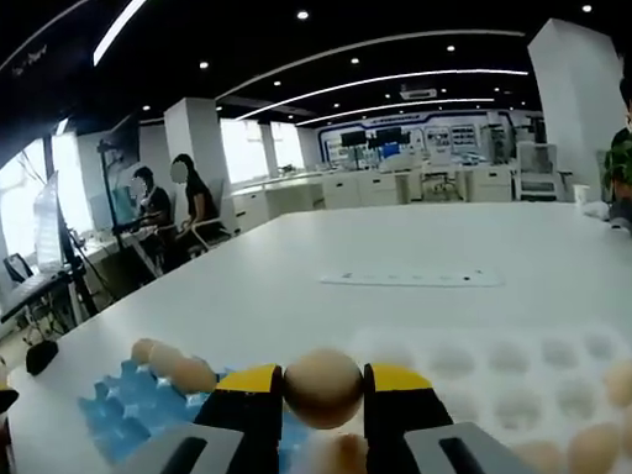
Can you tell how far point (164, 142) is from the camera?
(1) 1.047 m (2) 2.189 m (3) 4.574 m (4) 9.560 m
(3)
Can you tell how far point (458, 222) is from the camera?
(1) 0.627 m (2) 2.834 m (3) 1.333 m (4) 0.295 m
(1)
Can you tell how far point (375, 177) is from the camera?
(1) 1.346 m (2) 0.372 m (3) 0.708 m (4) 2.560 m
(4)
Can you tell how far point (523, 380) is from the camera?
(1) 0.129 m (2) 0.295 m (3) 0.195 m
(1)
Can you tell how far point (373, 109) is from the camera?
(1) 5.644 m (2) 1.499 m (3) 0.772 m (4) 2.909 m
(1)
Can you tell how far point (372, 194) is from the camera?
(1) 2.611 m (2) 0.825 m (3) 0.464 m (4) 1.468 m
(1)
